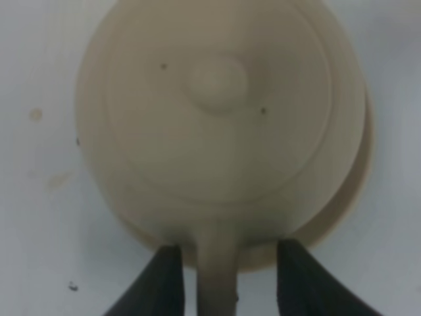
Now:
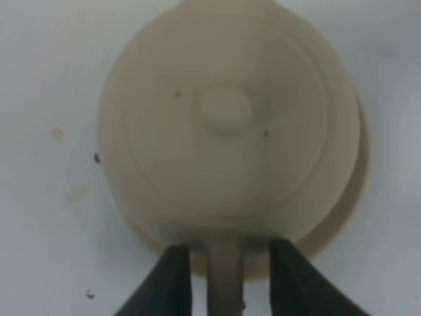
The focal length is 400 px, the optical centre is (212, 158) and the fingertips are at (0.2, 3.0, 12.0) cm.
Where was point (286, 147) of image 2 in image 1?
[285, 129]
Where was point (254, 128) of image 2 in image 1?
[250, 107]
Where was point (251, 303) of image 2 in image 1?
[244, 295]
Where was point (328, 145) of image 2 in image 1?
[331, 127]
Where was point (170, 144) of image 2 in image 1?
[157, 125]
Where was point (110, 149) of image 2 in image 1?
[89, 130]
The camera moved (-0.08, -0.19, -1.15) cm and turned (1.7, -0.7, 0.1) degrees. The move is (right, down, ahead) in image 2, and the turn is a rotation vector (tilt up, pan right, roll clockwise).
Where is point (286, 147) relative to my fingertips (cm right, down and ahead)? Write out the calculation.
In image 1: (285, 129)
Lens distortion: small
Without the rotation = (285, 129) rotated by (-1.7, 0.7, -0.1) degrees = (290, 141)
Parallax in y = 141 - 147 = -6 px, too small to triangulate
Depth ≈ 13.4 cm
Right of the camera = (x - centre x) · depth / focal length = (286 - 212) · 13.4 / 400 = 2.5 cm
Down from the camera = (y - centre y) · depth / focal length = (147 - 158) · 13.4 / 400 = -0.4 cm
Offset = (right, down, depth) - fingertips = (2.5, -0.4, 13.4) - (0.2, 3.0, 12.0) = (2.3, -3.4, 1.4) cm
Between the fingers? no
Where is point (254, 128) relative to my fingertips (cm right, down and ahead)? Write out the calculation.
In image 1: (250, 107)
Lens distortion: small
Without the rotation = (250, 107) rotated by (-1.7, 0.7, -0.1) degrees = (255, 119)
Parallax in y = 119 - 128 = -9 px, too small to triangulate
Depth ≈ 13.4 cm
Right of the camera = (x - centre x) · depth / focal length = (254 - 212) · 13.4 / 400 = 1.4 cm
Down from the camera = (y - centre y) · depth / focal length = (128 - 158) · 13.4 / 400 = -1.0 cm
Offset = (right, down, depth) - fingertips = (1.4, -1.0, 13.4) - (0.2, 3.0, 12.0) = (1.2, -4.0, 1.4) cm
Between the fingers? no
